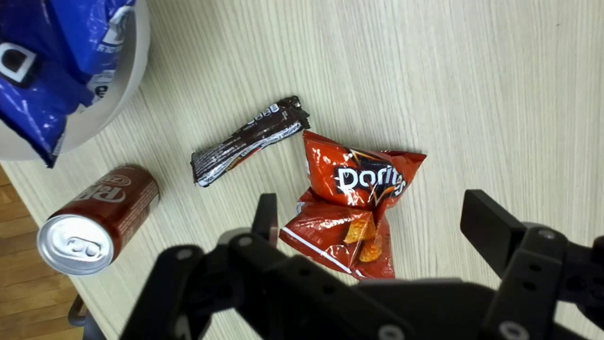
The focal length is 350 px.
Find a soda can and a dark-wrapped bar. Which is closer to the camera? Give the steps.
Soda can: pixel (101, 219), depth ≈ 26.4 cm
Dark-wrapped bar: pixel (249, 142), depth ≈ 32.8 cm
Depths: 26.4 < 32.8
Closer to the camera: soda can
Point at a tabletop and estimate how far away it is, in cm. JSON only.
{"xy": [476, 94], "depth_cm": 34.4}
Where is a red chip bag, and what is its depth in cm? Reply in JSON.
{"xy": [347, 200], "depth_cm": 31.0}
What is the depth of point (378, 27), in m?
0.320
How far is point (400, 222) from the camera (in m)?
0.390
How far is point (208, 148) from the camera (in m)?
0.338
